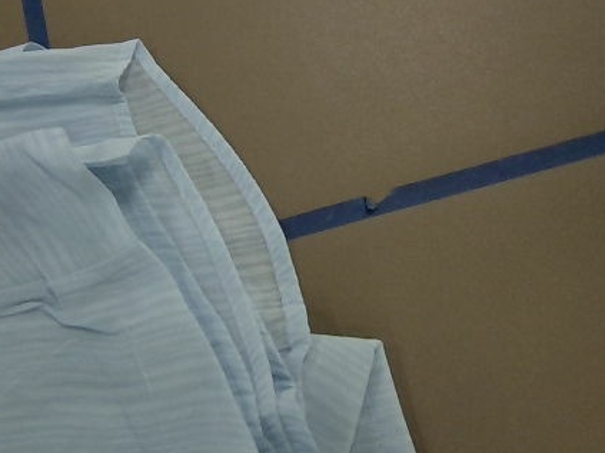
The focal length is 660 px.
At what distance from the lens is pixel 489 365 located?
259mm

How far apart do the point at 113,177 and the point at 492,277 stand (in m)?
0.161

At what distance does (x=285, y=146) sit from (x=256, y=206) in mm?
31

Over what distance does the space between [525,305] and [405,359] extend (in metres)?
0.052

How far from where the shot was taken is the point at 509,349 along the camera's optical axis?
0.260 meters

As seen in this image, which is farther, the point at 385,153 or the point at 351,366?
the point at 385,153

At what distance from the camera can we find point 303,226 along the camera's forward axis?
0.912ft

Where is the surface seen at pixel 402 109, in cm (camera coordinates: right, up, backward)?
(4.4, 5.2, -29.2)

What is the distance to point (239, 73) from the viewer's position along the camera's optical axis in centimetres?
30.2

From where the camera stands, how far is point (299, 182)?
284 mm

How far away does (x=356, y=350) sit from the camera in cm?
26.0

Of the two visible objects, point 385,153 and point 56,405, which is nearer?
point 56,405

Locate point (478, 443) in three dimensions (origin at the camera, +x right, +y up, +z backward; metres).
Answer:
(0.064, -0.080, -0.251)

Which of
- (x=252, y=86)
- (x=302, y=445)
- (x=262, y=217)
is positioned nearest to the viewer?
(x=302, y=445)

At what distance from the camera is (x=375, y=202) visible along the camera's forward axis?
0.918ft

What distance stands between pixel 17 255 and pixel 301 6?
0.171 metres

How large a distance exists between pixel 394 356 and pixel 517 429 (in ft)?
0.166

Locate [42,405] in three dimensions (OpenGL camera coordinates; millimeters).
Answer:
(-103, -71, -258)

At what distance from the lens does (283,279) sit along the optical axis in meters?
0.270

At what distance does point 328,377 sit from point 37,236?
5.17 inches

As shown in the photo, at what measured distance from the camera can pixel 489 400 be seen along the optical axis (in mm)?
255

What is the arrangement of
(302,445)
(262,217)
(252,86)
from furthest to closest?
1. (252,86)
2. (262,217)
3. (302,445)

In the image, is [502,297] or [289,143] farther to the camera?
[289,143]
